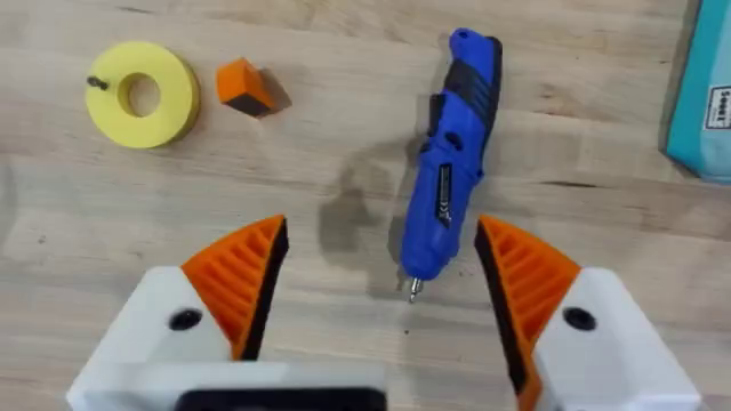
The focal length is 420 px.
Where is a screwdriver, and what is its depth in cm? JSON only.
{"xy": [454, 160], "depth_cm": 32.7}
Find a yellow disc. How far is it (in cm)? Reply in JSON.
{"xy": [142, 94], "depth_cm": 36.1}
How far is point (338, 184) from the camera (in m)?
0.37
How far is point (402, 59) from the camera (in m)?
0.36
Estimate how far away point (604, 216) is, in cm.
37.5
